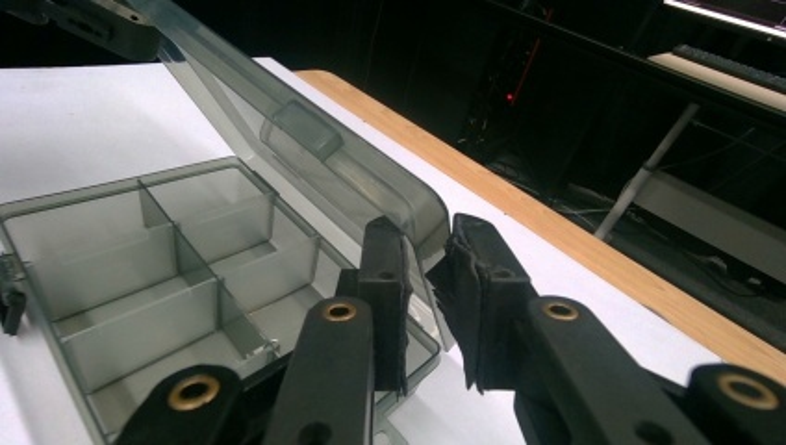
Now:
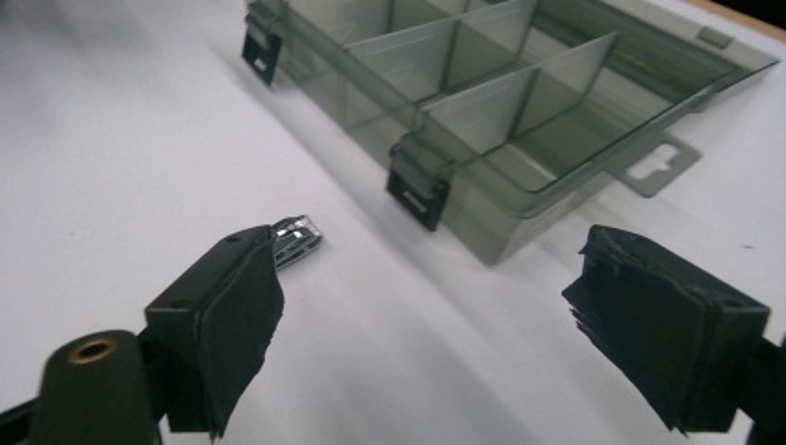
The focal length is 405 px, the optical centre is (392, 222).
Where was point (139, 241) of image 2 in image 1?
out of view
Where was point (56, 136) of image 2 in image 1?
out of view
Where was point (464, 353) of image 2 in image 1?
out of view
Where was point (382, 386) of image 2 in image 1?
out of view
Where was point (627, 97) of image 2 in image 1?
hidden
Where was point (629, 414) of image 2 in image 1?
out of view
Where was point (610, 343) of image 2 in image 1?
on the gripper
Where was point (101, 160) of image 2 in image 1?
out of view
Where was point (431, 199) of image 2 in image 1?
out of view
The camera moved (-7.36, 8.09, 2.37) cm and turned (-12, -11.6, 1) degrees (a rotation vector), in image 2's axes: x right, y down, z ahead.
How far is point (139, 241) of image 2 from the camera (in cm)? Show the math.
In image 1: out of view, so can't triangulate
Estimated depth ≈ 14.5 cm
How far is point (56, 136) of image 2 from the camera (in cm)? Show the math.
In image 1: out of view, so can't triangulate
Estimated depth ≈ 17.4 cm
